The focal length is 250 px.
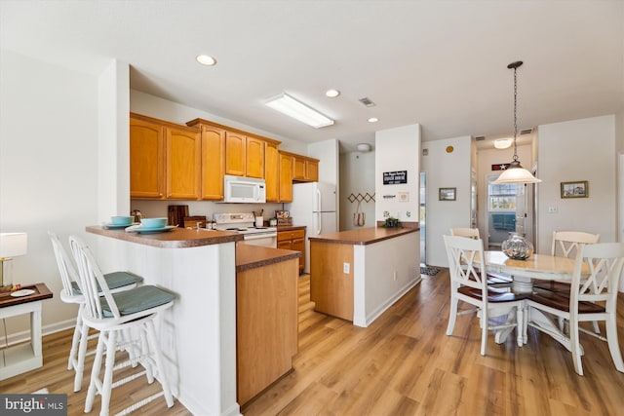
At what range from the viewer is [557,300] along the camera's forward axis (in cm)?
209

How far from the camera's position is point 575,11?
1775mm

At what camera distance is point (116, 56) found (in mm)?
2303

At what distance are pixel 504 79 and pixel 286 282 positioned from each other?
3.06 m

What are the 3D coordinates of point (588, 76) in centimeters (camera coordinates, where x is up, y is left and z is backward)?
(138, -289, -265)

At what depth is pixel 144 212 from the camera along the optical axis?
3213mm

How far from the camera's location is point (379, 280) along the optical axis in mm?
2955

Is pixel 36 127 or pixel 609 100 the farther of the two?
pixel 609 100

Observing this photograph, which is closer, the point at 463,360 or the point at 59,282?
the point at 463,360

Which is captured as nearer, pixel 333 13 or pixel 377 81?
pixel 333 13

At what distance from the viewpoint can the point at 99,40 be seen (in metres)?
2.08

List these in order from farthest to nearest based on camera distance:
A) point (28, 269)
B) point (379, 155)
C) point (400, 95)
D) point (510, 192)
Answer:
point (510, 192) > point (379, 155) > point (400, 95) > point (28, 269)

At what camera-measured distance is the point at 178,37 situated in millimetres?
2037

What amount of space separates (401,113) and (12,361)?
4.71 meters

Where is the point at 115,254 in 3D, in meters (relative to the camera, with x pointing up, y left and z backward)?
(-0.43, 1.80, -2.33)

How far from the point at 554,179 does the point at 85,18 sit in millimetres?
6224

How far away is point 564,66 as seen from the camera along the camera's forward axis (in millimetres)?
2453

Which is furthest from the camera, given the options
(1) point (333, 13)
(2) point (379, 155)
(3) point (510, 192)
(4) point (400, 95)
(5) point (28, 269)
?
(3) point (510, 192)

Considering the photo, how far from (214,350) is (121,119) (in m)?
2.33

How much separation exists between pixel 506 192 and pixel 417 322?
5.58m

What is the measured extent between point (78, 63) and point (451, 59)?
3.54 meters

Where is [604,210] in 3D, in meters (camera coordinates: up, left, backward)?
(-0.04, -4.43, -3.84)

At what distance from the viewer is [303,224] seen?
4875 mm
